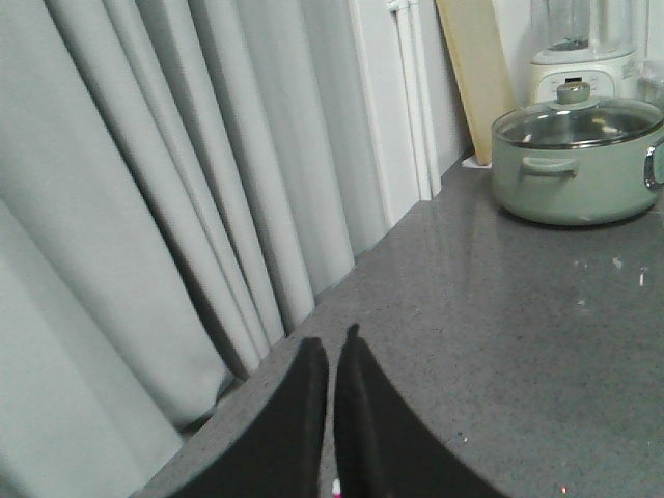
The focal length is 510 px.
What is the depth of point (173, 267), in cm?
53.8
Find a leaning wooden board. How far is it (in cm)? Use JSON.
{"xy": [477, 73], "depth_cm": 98.1}
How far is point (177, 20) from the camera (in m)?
0.507
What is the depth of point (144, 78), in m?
0.465
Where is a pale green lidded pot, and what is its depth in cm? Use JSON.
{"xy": [581, 156], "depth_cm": 68.5}
